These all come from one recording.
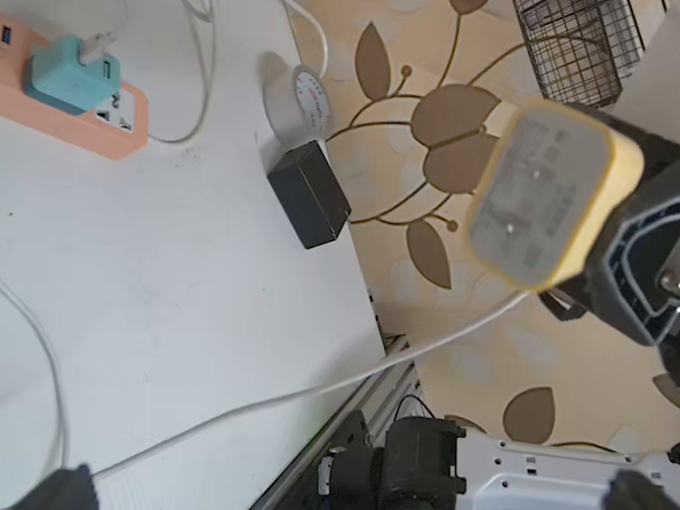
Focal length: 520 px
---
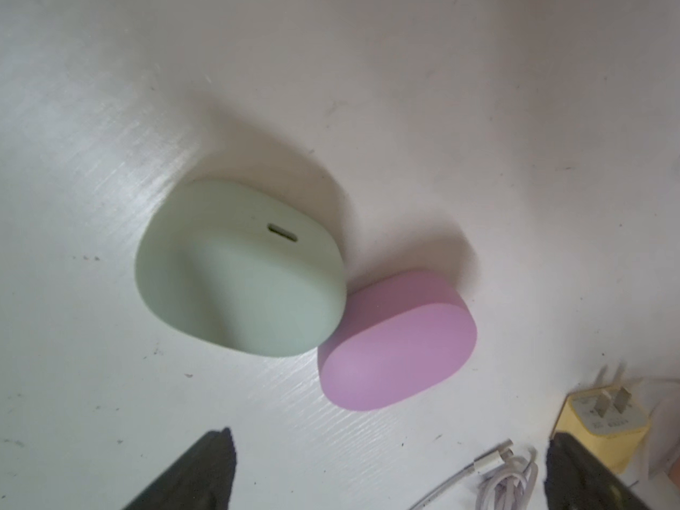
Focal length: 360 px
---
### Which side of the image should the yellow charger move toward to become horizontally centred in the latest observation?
Left

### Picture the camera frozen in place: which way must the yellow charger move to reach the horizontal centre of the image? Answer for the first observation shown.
Left

